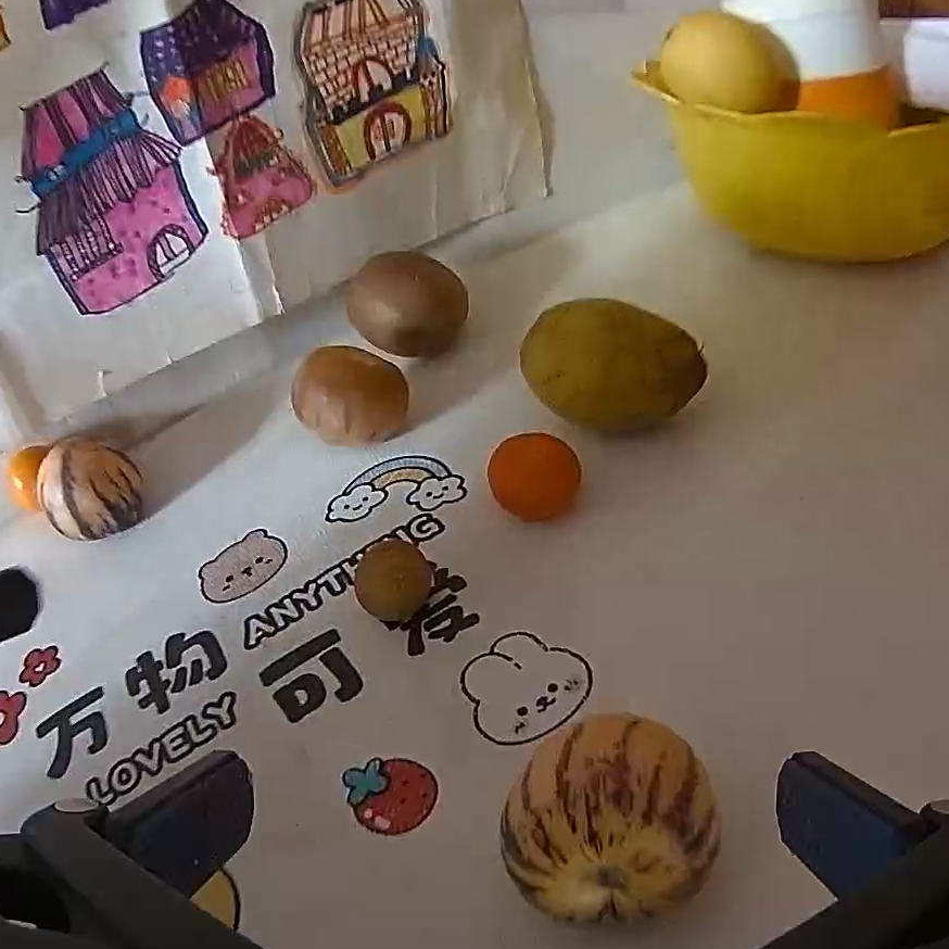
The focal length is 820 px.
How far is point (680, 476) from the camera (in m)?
0.308
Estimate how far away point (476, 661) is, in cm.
26.7
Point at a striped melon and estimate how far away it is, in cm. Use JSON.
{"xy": [610, 827], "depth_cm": 17.2}
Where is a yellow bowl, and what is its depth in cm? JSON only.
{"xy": [804, 185], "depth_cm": 34.4}
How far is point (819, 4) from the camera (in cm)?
30.4
